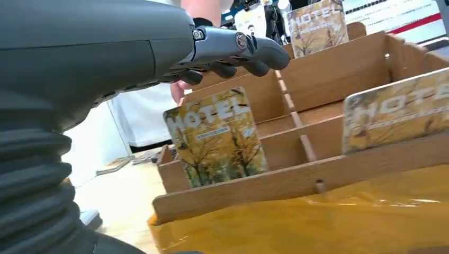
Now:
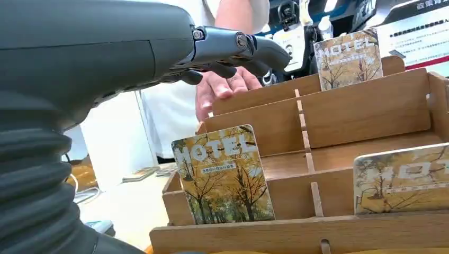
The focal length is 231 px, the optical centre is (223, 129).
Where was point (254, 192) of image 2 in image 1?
[249, 151]
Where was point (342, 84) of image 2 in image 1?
[314, 51]
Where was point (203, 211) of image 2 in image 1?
[200, 177]
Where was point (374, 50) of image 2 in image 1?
[339, 17]
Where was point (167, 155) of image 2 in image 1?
[141, 143]
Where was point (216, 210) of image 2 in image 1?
[214, 174]
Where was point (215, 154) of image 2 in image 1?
[208, 119]
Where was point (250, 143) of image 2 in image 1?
[242, 105]
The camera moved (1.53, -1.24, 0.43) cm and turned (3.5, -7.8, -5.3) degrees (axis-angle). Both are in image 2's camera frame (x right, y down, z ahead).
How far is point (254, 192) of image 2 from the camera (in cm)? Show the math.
Match in image 1: (249, 151)
Lens distortion: small
Without the rotation = (249, 151) rotated by (-3.5, 7.8, 5.3) degrees = (279, 170)
Parallax in x = 279 − 254 = 25 px
Pixels from centre = 279 − 223 = 56 px
Depth = (focal length × move right − pixels from centre × move ahead) ÷ parallax = (231 × 1.53 − 56 × 0.43) ÷ 25 = (353.43 − 24.08) ÷ 25 = 329.35 ÷ 25 = 13.2 cm
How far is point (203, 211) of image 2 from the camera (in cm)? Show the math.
Match in image 1: (200, 177)
Lens distortion: small
Without the rotation = (200, 177) rotated by (-3.5, 7.8, 5.3) degrees = (226, 191)
Parallax in x = 226 − 203 = 23 px
Pixels from centre = 226 − 223 = 3 px
Depth = (focal length × move right − pixels from centre × move ahead) ÷ parallax = (231 × 1.53 − 3 × 0.43) ÷ 23 = (353.43 − 1.29) ÷ 23 = 352.14 ÷ 23 = 15.3 cm
